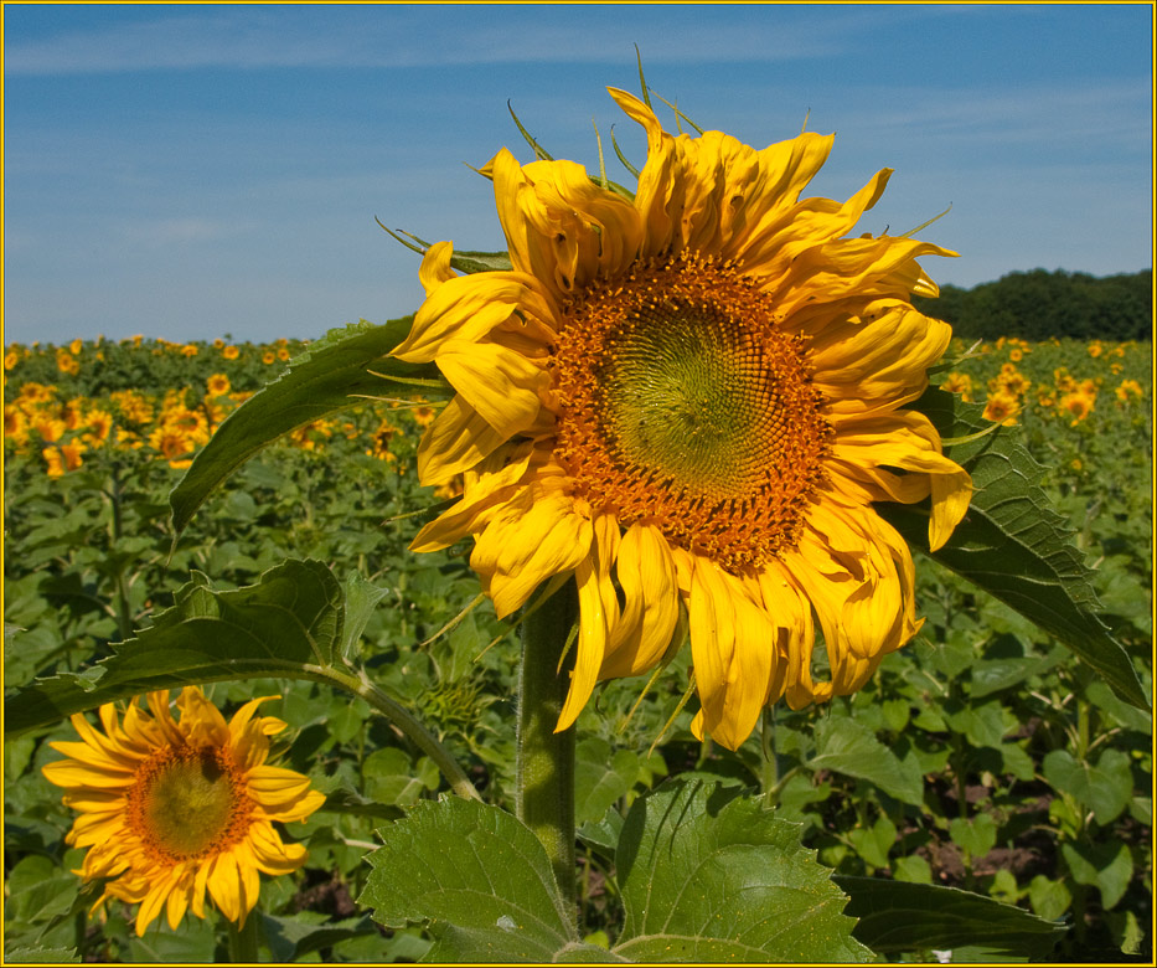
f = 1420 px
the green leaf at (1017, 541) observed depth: 52.4 cm
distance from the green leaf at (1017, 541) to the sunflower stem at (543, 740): 18.9 cm
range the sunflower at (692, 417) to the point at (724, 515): 4.1 cm
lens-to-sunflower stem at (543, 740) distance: 51.7 cm
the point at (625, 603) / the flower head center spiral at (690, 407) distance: 9.3 cm
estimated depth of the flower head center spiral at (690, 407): 55.3 cm
